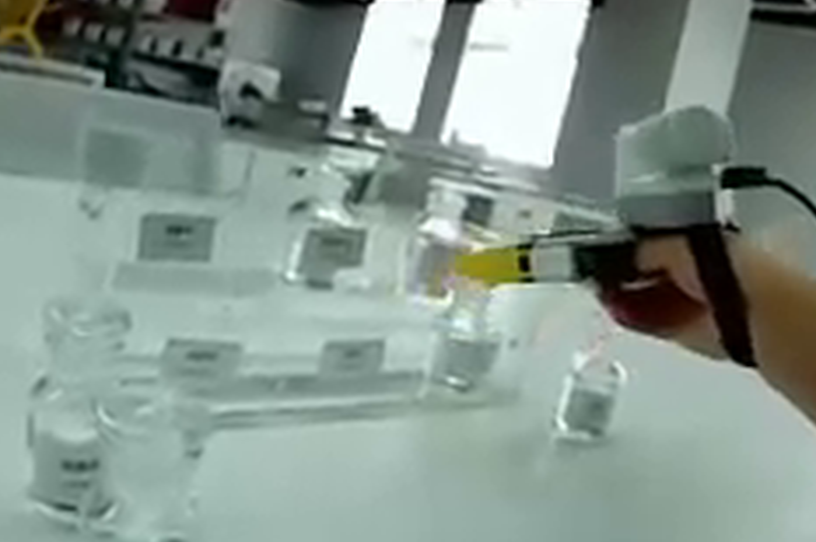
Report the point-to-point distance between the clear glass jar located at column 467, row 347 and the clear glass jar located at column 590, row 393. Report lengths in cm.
9.8
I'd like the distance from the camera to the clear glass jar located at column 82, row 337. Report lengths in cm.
26.7
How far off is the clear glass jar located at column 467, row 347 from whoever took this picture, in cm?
55.4
